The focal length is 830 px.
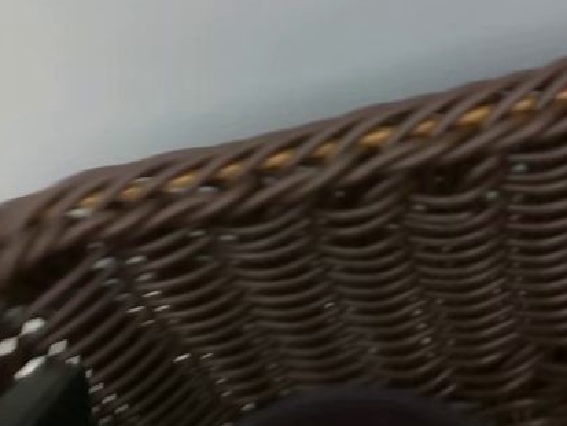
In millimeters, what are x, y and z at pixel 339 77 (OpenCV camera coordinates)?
(20, -49, 300)

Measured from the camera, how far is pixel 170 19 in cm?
29.0

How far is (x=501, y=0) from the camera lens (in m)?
0.29

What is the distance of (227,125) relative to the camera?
30.6cm

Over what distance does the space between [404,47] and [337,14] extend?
2.7 centimetres

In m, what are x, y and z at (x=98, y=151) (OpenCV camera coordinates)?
(-0.068, -0.022, 0.308)

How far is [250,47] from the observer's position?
29.4 cm

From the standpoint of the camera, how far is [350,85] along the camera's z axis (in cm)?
30.1

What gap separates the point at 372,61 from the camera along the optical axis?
298mm

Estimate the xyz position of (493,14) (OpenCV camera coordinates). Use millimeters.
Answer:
(75, -70, 292)

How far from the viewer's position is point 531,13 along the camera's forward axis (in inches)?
11.50

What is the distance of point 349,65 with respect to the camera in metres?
0.30

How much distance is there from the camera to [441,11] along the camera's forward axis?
291mm

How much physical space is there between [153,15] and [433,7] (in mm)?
98
